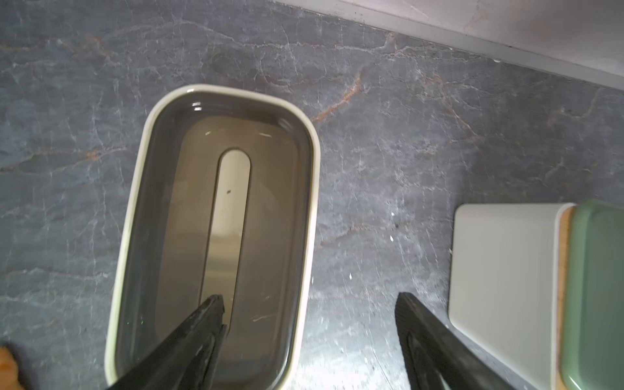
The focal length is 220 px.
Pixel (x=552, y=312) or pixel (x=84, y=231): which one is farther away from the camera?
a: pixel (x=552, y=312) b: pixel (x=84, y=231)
b
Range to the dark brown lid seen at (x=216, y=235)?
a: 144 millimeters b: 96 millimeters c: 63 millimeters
a
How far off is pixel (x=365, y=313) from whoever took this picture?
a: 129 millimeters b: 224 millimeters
b
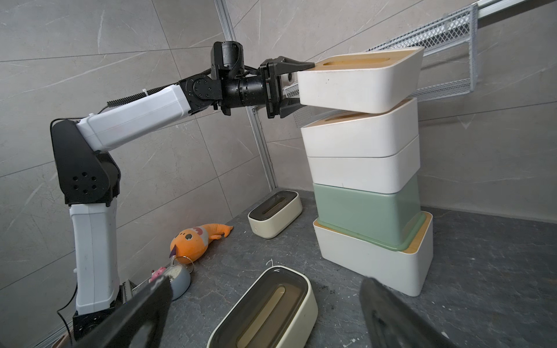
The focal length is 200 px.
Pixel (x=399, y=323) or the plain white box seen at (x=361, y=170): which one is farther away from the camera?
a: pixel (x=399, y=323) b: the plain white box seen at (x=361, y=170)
b
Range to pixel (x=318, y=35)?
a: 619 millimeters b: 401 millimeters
a
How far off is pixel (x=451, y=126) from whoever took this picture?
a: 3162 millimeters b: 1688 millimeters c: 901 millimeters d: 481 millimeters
d
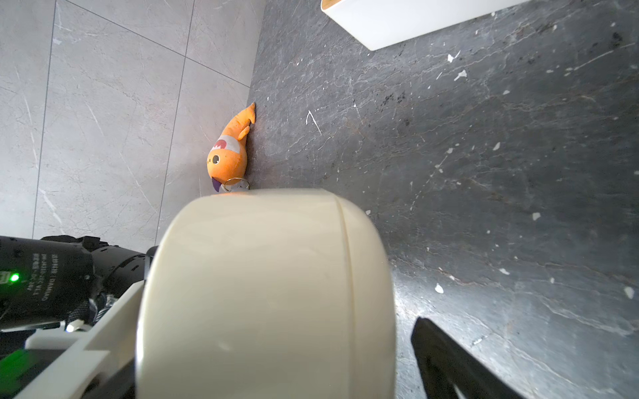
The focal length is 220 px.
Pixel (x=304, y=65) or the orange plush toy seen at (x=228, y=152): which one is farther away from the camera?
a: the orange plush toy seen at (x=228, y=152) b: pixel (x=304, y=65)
a
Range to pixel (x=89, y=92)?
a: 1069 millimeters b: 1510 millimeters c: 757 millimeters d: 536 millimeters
d
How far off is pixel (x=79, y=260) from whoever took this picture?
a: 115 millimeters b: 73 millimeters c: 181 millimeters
c
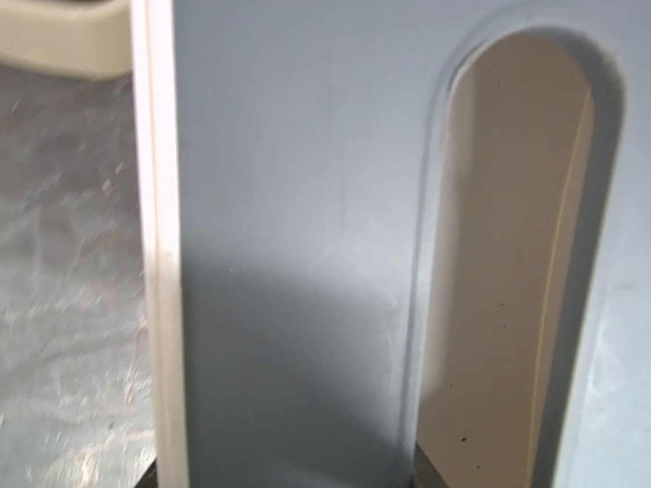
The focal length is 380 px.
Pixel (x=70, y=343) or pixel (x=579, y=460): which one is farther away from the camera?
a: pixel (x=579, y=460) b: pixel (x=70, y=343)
b
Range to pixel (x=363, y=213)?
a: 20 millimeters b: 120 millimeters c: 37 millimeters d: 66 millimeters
d
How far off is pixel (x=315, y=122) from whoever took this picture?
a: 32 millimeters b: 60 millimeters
b
